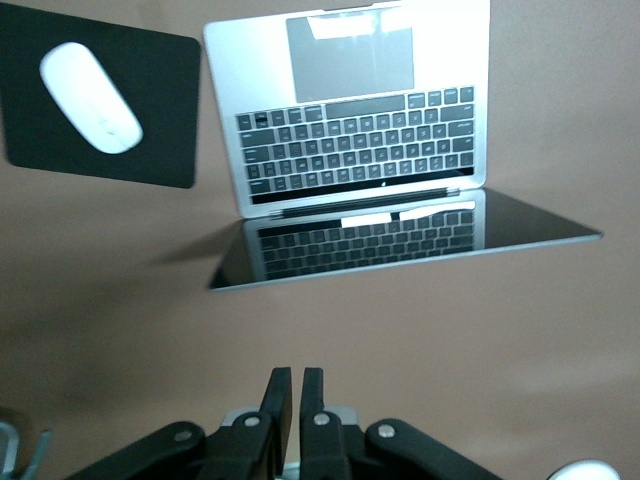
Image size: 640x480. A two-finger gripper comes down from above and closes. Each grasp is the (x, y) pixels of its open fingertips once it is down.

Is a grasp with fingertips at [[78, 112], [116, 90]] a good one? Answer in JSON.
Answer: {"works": false, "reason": "too_narrow"}

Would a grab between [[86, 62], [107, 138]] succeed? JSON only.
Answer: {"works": false, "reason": "too_narrow"}

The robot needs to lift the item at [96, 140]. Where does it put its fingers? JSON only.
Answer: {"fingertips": [[68, 119], [127, 83]]}

